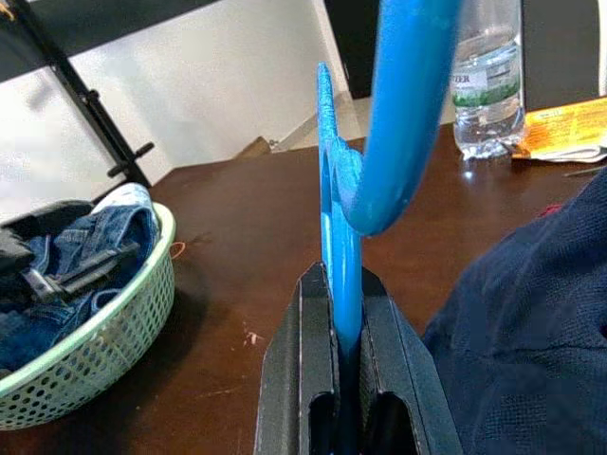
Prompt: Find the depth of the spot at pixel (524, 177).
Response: approximately 39.3 cm

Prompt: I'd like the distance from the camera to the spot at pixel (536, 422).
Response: approximately 11.6 cm

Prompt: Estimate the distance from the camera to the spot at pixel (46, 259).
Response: approximately 38.0 cm

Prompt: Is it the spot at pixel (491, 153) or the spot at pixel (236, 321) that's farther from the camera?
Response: the spot at pixel (491, 153)

